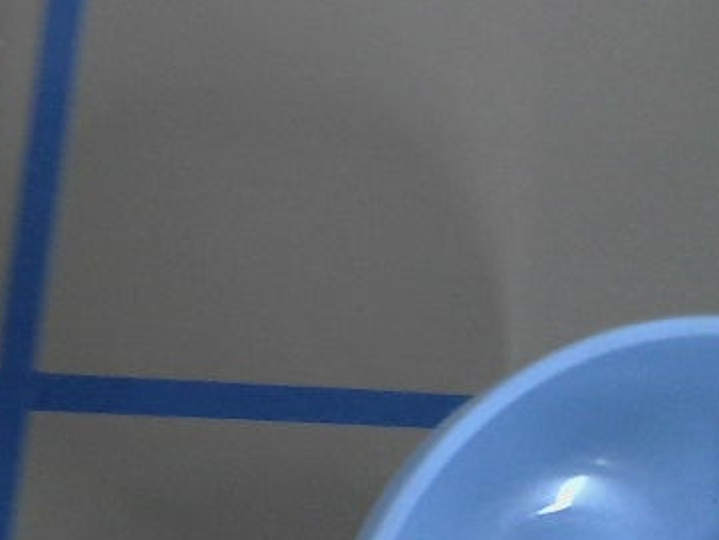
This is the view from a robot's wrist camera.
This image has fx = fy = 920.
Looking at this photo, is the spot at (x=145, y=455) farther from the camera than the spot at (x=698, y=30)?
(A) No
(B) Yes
A
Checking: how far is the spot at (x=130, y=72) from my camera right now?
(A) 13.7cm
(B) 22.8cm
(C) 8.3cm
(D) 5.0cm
B
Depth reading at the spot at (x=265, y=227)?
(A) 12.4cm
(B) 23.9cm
B
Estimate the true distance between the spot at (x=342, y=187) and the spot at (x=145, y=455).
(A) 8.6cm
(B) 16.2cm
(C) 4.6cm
A
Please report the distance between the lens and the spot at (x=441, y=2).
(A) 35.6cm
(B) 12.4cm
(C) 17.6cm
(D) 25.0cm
D
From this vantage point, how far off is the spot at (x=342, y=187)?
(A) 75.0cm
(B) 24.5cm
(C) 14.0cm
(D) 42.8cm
B
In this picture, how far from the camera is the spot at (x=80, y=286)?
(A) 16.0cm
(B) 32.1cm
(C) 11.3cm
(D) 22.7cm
D
